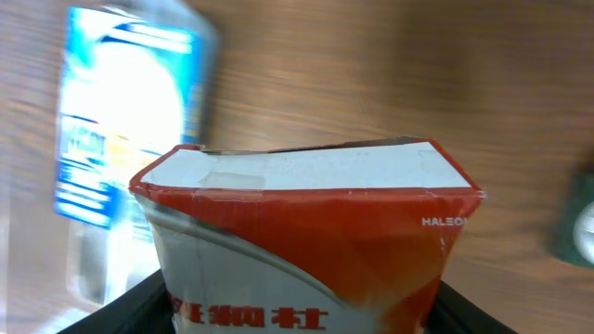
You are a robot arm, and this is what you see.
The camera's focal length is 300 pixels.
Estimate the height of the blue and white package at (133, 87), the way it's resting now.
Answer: 33 millimetres
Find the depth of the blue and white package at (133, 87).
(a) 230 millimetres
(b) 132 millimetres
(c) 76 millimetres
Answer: a
